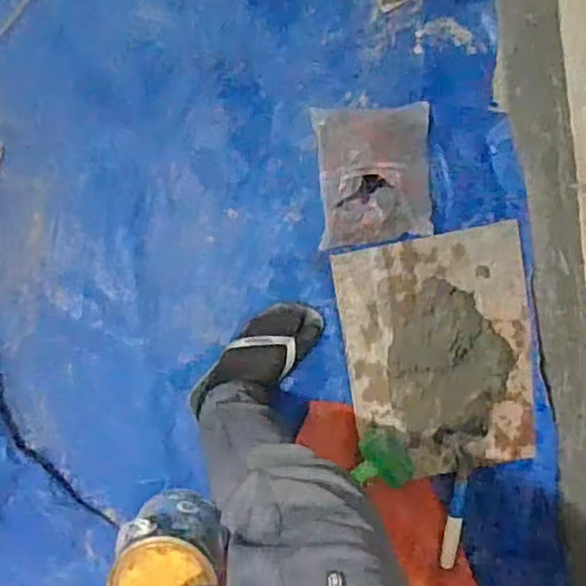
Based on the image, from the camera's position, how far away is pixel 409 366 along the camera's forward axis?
1179mm

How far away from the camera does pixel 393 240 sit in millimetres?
1145

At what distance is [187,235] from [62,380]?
1.134 feet

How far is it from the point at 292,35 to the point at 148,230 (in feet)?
1.371

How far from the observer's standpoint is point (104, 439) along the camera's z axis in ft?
3.996

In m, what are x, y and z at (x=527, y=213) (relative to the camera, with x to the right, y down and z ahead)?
(0.407, -0.137, 1.129)

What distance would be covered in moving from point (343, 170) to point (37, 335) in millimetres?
616

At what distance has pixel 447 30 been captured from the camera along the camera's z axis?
1.148m

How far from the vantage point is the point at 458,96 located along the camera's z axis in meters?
1.165

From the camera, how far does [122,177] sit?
116.7cm

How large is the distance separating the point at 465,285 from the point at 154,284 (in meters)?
0.559

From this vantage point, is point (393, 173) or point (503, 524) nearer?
point (393, 173)

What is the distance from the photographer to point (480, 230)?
1158 millimetres

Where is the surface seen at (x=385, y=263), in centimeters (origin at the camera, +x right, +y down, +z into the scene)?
(16.4, -5.1, 116.1)

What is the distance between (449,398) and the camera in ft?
3.901

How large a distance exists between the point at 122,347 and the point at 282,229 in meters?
0.359

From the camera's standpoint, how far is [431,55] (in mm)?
1154

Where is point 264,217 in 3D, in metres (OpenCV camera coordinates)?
(-0.049, -0.134, 1.183)

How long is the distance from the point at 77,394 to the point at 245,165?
0.510 meters
